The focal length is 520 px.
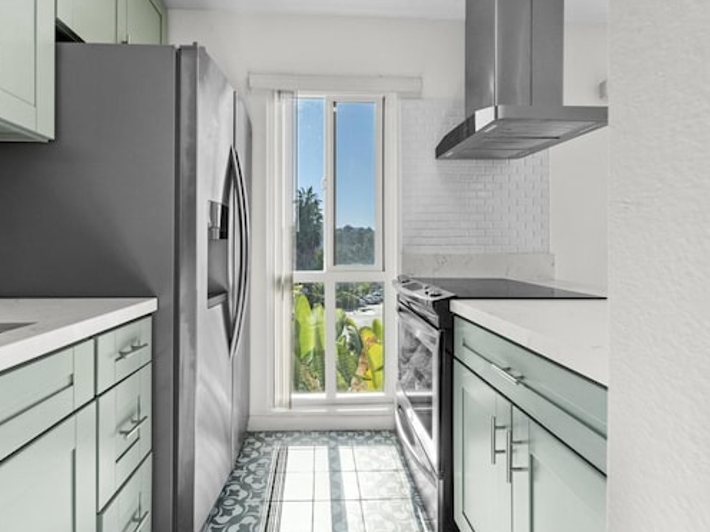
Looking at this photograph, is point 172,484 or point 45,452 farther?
point 172,484

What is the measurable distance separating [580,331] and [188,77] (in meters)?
1.49

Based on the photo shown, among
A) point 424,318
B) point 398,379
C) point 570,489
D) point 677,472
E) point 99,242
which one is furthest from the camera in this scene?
point 398,379

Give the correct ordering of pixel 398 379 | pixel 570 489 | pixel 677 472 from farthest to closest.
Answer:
pixel 398 379 → pixel 570 489 → pixel 677 472

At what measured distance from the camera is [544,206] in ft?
10.6

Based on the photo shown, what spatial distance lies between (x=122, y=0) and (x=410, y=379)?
87.8 inches

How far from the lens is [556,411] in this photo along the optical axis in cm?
113

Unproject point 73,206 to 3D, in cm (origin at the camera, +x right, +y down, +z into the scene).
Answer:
(-98, -21, 177)

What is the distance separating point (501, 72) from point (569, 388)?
167 centimetres

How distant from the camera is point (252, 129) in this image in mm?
3049

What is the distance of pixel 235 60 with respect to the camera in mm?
3048

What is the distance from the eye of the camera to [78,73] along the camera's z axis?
1751mm

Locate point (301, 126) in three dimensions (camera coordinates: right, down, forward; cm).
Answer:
(-33, -86, 317)

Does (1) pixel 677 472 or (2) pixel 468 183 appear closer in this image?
(1) pixel 677 472

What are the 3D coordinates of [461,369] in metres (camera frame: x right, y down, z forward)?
(0.37, 0.37, 1.85)

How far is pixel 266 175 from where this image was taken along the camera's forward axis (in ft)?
10.1

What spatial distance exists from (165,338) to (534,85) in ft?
6.11

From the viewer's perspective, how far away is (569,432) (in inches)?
42.1

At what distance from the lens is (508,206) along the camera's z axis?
321 cm

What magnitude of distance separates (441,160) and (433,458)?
1796mm

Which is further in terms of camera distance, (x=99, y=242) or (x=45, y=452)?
(x=99, y=242)

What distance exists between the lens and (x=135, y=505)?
5.34 ft

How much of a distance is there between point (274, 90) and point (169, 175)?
147cm
